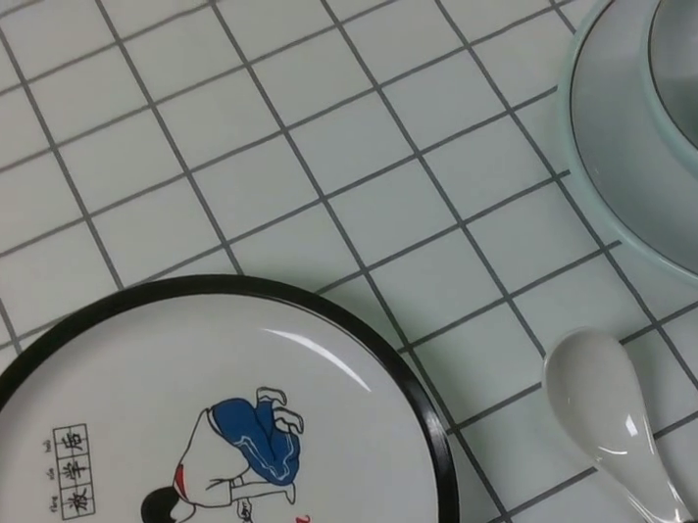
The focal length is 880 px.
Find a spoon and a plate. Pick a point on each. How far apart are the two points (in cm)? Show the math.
Spoon: pixel (590, 375), depth ≈ 34.5 cm
Plate: pixel (198, 520), depth ≈ 33.7 cm
Gap across the image ≈ 16.1 cm
Depth gap = 34.5 - 33.7 = 0.8 cm
Straight-line distance = √(gap across the image² + depth gap²) = √(16.1² + 0.8²) = 16.1 cm
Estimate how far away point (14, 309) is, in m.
0.371
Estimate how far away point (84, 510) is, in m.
0.337
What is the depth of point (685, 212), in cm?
36.9
